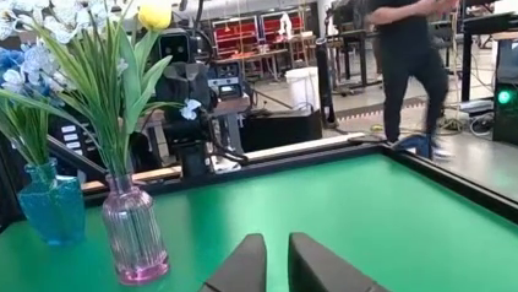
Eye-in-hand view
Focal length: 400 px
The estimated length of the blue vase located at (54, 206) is 121 mm.
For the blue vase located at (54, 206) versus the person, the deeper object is the person.
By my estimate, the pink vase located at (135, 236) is 456 mm from the camera.
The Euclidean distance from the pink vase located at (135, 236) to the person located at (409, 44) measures 2539 mm.
